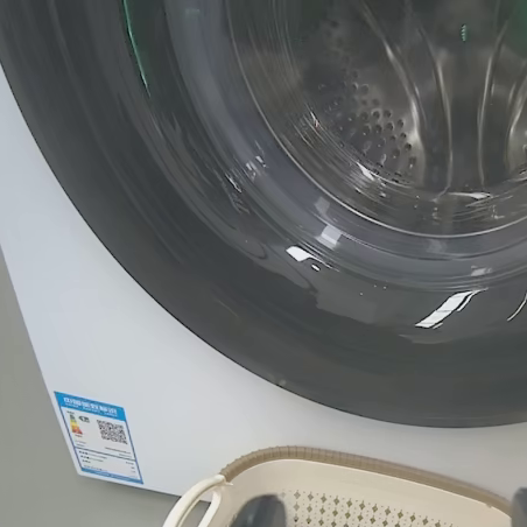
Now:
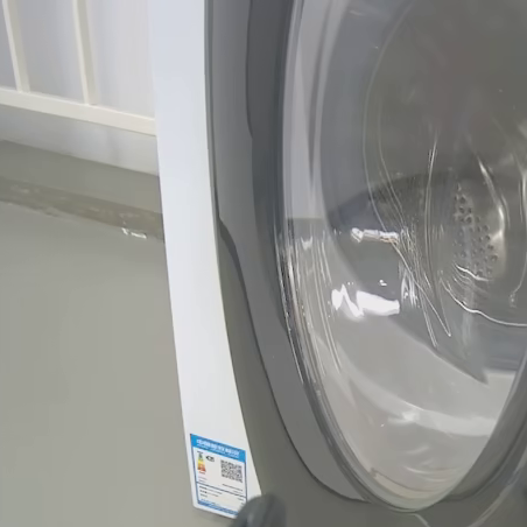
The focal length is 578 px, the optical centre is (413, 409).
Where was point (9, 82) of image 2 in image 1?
out of view
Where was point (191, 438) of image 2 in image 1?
[57, 397]
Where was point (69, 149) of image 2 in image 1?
out of view
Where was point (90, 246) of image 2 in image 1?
out of view
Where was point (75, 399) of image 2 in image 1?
out of view
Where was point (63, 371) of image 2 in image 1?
out of view
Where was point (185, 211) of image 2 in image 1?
out of view
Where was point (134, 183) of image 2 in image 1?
out of view
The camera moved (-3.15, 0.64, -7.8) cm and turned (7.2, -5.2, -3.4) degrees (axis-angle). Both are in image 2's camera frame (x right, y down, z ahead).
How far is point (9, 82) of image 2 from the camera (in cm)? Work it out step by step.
Match in image 1: out of view, so can't triangulate
Estimated depth ≈ 114.0 cm
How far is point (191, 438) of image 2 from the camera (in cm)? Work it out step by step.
Match in image 1: (57, 397)
Lens distortion: small
Without the rotation = (57, 397) rotated by (-7.2, 5.2, 3.4) degrees = (124, 450)
Parallax in x = 124 - 191 = -67 px
Pixels from centre = 124 - 413 = -289 px
Depth = (focal length · move right - pixels from centre · move ahead) / parallax = (578 · (-3.15) - (-289) · (-7.8)) / (-67) = (-1820.7 - 2254.2) / (-67) = -4074.9 / (-67) = 60.8 cm
